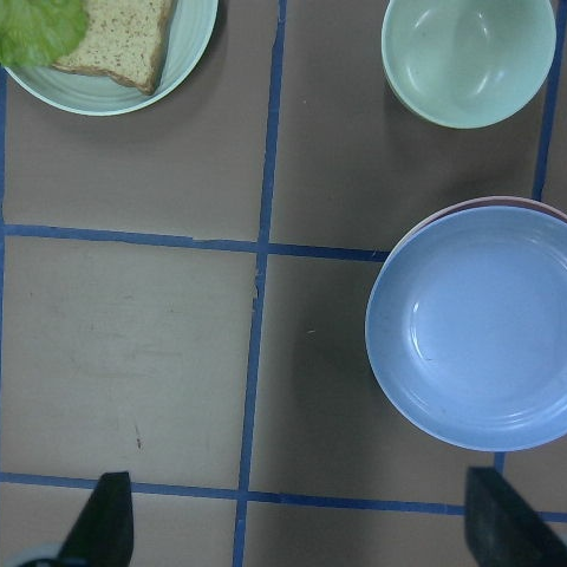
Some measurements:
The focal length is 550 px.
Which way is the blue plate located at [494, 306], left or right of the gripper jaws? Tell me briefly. Right, judging by the image.
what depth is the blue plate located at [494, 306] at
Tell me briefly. Depth: 0.497 m.
